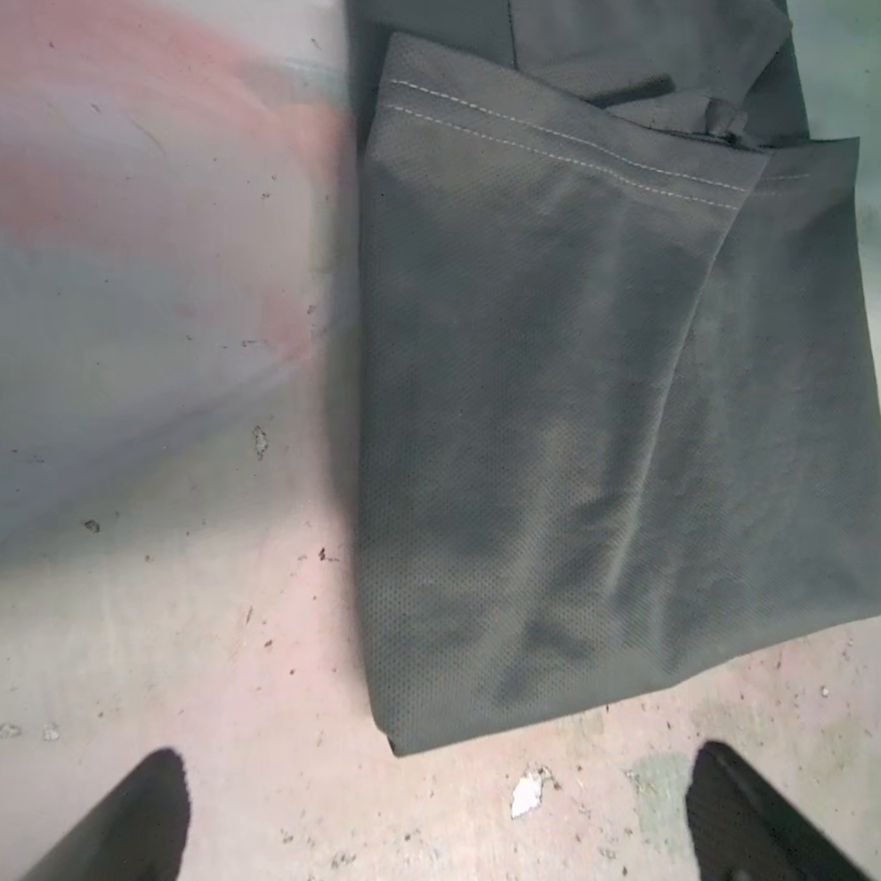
The gripper's remaining advance to be level with the cloth @ <626, 513> is 11 cm.
Compared with the jaws, the cloth @ <626, 513> is off to the right.
